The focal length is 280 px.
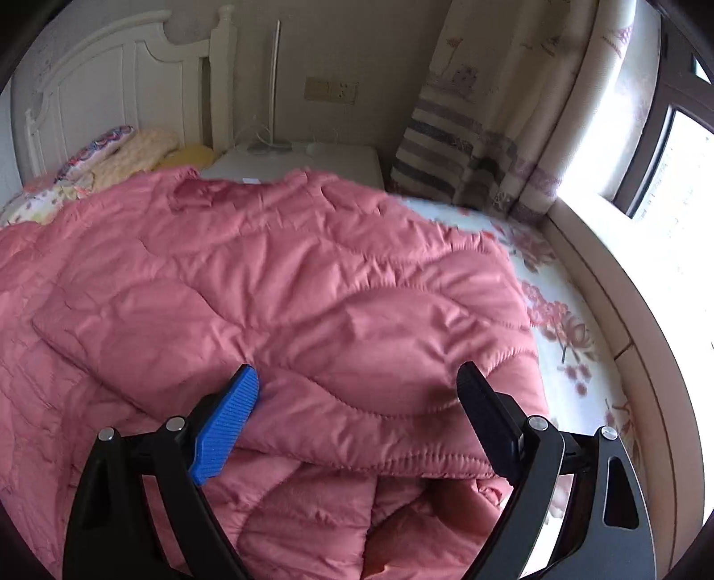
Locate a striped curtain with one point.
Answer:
(469, 147)

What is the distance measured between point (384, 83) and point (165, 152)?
2.788 feet

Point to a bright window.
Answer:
(678, 179)

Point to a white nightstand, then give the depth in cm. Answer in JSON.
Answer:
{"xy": [304, 161], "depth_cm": 77.0}

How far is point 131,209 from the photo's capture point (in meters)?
0.24

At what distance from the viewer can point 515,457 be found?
0.06 metres

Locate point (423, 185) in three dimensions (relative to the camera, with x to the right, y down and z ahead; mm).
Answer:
(172, -294, 687)

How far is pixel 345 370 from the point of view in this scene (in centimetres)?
12.5

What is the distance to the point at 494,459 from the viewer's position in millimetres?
70

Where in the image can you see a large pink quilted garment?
(277, 286)

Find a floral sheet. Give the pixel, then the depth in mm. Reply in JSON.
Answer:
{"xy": [562, 321], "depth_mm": 229}

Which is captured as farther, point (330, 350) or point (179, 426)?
point (330, 350)

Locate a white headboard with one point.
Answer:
(112, 76)

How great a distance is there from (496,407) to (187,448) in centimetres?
10.0

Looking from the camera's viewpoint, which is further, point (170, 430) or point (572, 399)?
point (572, 399)

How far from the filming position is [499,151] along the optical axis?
1.470 feet

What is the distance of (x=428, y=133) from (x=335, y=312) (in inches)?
26.73

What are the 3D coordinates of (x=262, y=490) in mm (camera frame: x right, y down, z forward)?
(-46, 92, 99)

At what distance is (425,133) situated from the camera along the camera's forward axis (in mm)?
631

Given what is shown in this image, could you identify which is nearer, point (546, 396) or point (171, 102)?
point (546, 396)

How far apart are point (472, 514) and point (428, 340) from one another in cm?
9.4

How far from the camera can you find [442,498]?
9.9 cm

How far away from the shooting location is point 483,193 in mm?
521
